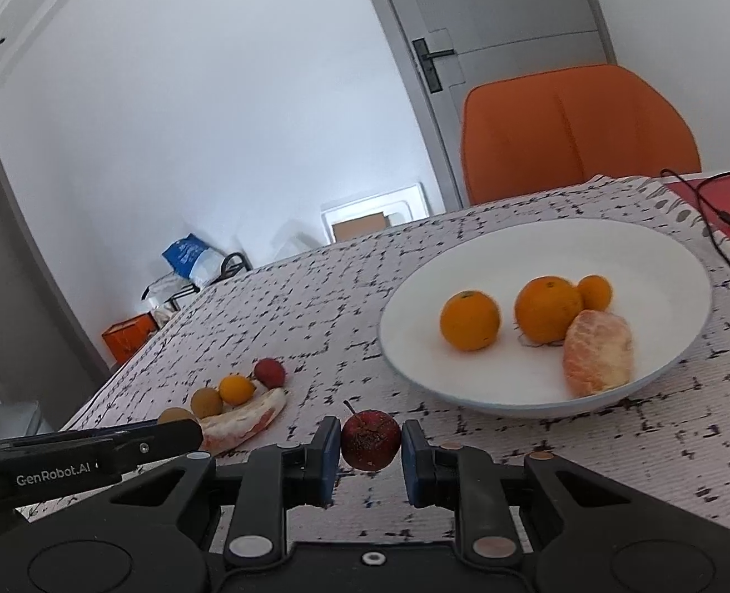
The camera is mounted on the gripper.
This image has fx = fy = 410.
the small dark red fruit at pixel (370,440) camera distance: 0.4 ft.
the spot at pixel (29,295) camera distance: 6.5 ft.
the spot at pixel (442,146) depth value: 5.2 ft.
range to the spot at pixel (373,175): 5.6 ft.
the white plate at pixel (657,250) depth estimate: 0.7 ft.
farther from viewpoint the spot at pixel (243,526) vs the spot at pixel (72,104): The spot at pixel (72,104).
